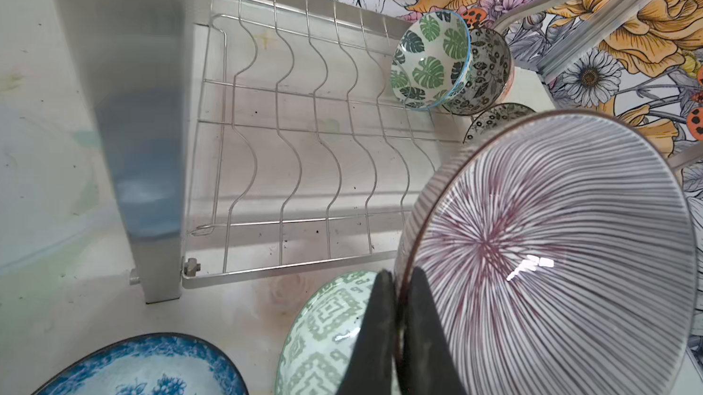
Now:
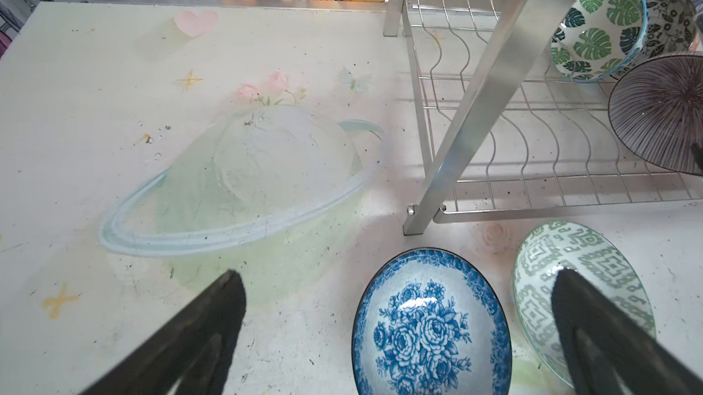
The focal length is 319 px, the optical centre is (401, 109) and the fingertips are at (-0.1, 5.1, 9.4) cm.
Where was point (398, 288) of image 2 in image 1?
out of view
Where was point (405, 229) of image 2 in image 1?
[147, 294]
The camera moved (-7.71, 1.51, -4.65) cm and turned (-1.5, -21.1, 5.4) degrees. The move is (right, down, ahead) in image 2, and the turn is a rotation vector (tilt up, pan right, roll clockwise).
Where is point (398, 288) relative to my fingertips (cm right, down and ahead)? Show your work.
Same point in image 1: out of view, so can't triangulate
Depth: about 27.9 cm
Right of the camera: about -0.2 cm
Down from the camera: about 14.6 cm
Offset = (right, down, depth) - fingertips = (-0.2, 14.6, 27.9) - (-0.1, 5.1, 9.4) = (-0.1, 9.5, 18.5) cm
Between the fingers? no
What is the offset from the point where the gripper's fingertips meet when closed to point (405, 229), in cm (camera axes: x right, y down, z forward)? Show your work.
Same point in image 1: (147, 294)
Lens distortion: small
Without the rotation = (147, 294) rotated by (1.5, 21.1, -5.4) degrees = (316, 266)
Disparity in x = 316 - 405 = -89 px
Pixels from centre = 316 - 401 = -85 px
Depth = (focal length * move right - pixels from centre * move ahead) / disparity = (319 * (-7.71) - (-85) * (-4.65)) / (-89) = (-2459.49 - 395.25) / (-89) = -2854.74 / (-89) = 32.1 cm
Right of the camera: about 0.5 cm
Down from the camera: about 11.3 cm
Offset = (right, down, depth) - fingertips = (0.5, 11.3, 32.1) - (-0.1, 5.1, 9.4) = (0.6, 6.2, 22.7) cm
Between the fingers? no
